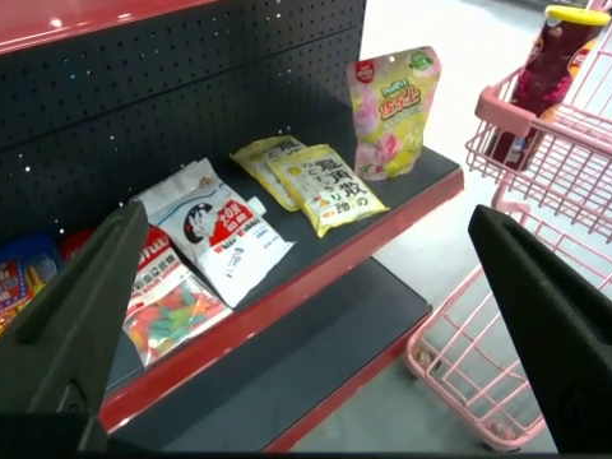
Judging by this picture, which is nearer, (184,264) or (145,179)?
(184,264)

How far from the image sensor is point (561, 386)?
0.307ft

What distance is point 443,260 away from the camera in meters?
1.19

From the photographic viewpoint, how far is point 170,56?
1.855 ft

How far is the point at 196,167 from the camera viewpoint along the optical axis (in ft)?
2.01

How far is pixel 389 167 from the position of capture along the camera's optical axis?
0.69 meters

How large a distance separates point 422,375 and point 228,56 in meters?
0.69

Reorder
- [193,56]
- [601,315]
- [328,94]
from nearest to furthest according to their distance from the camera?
[601,315] < [193,56] < [328,94]

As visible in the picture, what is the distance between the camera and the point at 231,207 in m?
0.58

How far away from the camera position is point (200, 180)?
0.61 metres

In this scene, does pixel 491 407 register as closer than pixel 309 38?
No

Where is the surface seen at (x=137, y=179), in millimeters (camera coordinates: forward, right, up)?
(627, -261, 77)

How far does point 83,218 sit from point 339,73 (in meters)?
0.53

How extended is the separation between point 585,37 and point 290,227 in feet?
1.37

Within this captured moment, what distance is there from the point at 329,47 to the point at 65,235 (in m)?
0.55

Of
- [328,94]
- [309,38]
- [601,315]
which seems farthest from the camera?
[328,94]

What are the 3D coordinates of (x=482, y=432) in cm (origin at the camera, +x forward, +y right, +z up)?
(78.7, 32.9, -38.1)

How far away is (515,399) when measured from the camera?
89.2 centimetres

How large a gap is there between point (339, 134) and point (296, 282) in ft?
1.17

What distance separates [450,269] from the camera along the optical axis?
1.17 metres

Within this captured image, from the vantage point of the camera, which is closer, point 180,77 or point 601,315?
point 601,315

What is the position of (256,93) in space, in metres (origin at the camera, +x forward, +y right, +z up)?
(0.701, -0.084, 0.229)

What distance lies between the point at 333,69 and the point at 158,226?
459 millimetres
